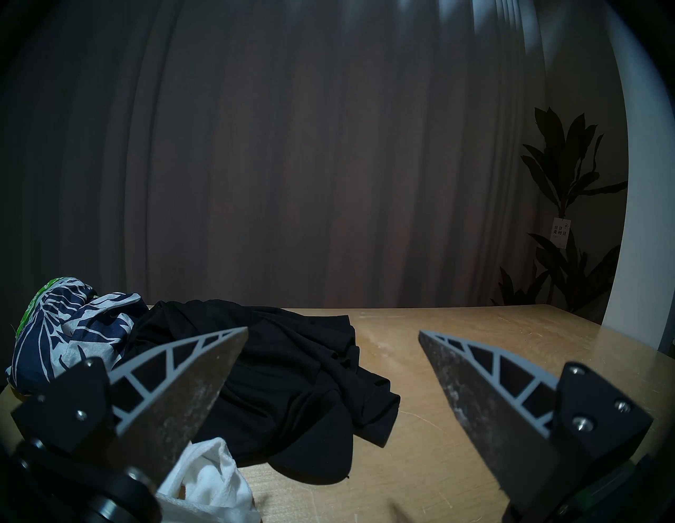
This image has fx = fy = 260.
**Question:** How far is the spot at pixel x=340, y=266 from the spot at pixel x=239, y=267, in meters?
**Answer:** 0.413 m

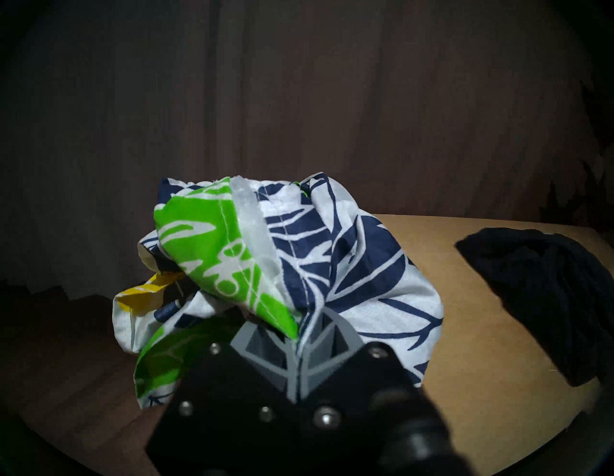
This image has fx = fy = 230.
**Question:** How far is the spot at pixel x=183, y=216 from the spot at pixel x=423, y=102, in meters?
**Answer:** 0.963 m

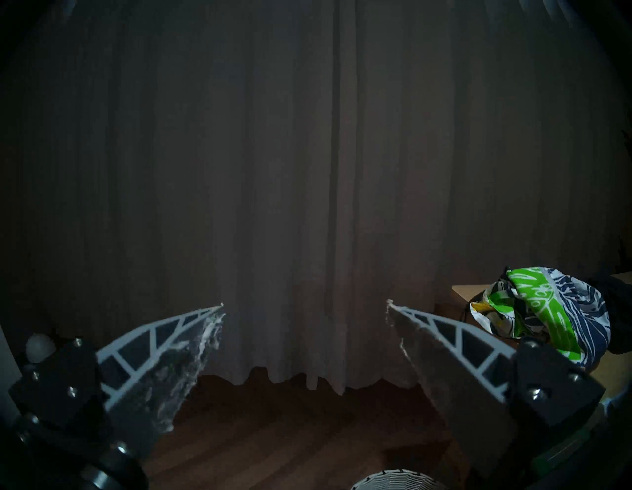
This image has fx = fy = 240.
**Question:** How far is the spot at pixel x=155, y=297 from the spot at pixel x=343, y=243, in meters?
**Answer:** 0.898 m

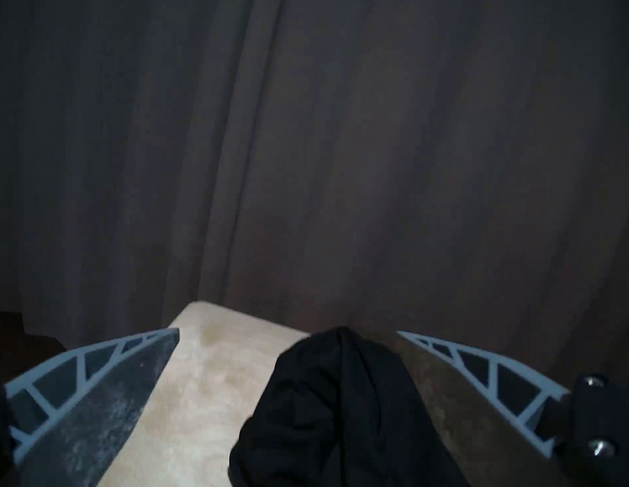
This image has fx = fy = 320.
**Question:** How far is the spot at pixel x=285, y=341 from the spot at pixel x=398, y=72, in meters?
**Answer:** 0.706 m

